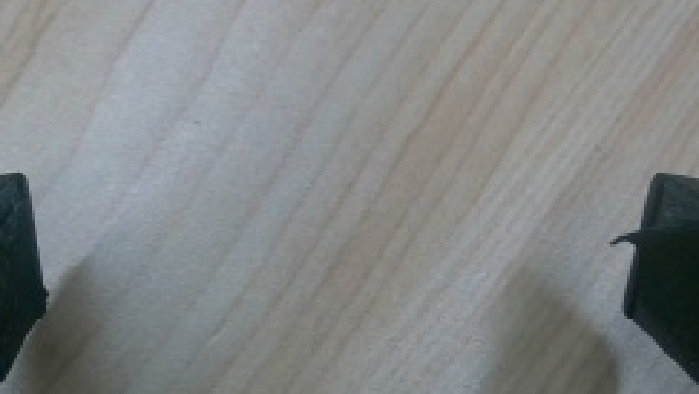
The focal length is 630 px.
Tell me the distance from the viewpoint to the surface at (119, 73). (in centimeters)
11.4 cm
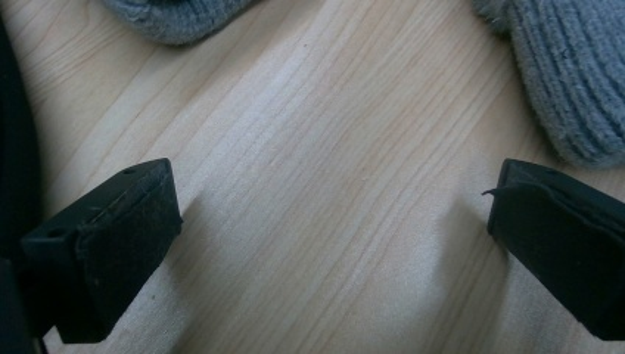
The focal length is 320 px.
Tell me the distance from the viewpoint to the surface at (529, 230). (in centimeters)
7.3 cm
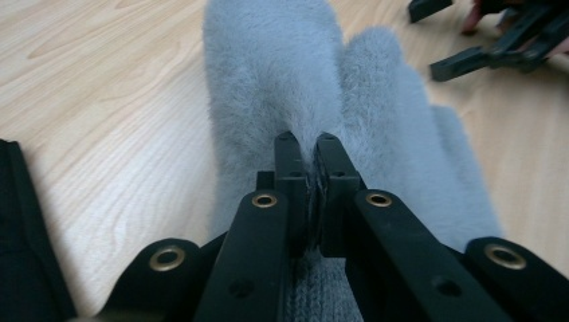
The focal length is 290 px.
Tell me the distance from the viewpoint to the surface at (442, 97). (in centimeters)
26.4 cm
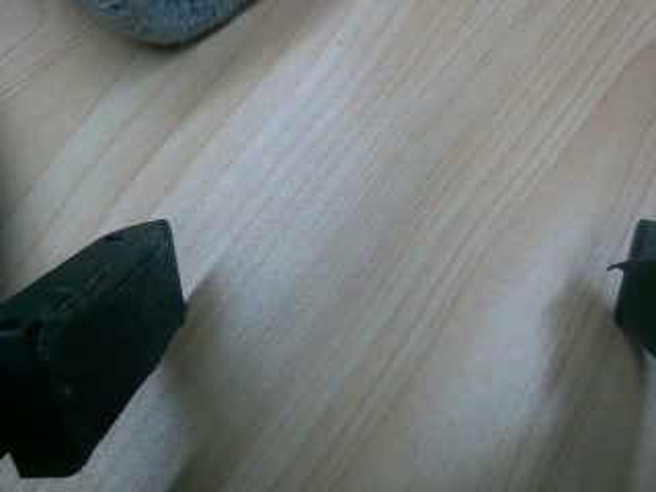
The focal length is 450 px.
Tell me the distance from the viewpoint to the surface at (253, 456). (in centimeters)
8.7 cm
